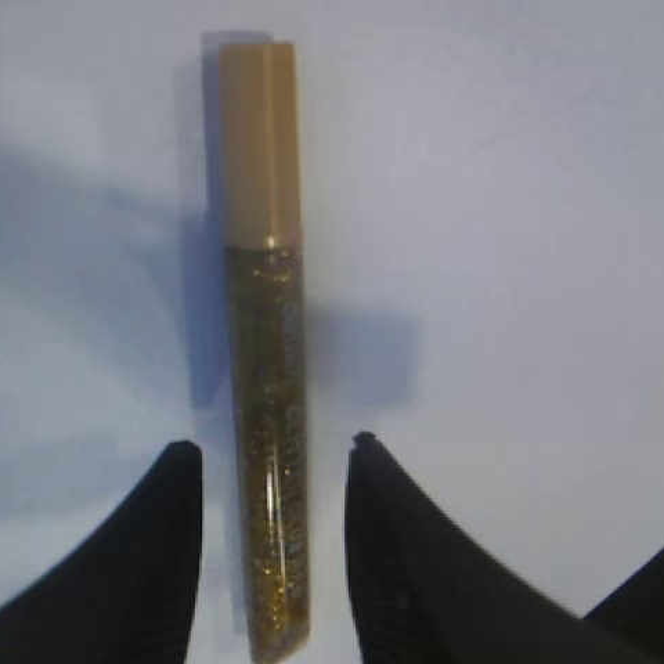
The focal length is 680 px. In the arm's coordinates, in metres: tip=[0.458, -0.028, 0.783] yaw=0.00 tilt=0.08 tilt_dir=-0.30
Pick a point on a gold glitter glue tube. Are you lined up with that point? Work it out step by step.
Gold glitter glue tube: at (263, 318)
Spot straight below the gripper: (271, 451)
Gap right in the image ≈ -0.002 m
Gap up in the image ≈ 0.027 m
Image right, in the arm's axes = (cos(yaw), sin(yaw)) = (cos(0.00), sin(0.00)) = (1.000, 0.000)
Image up, in the arm's axes = (-sin(yaw), cos(yaw)) = (0.000, 1.000)
Move = gap right × image right + gap up × image up = -0.002 × (1.000, 0.000) + 0.027 × (0.000, 1.000) = (-0.002, 0.027) m
Target = tip + move = (0.458, -0.028) + (-0.002, 0.027) = (0.456, -0.001) m
Length of the move = √((-0.002)² + 0.027²) = 0.027 m
Lined up (within 0.02 m)? 0.027 ≥ 0.02, so no
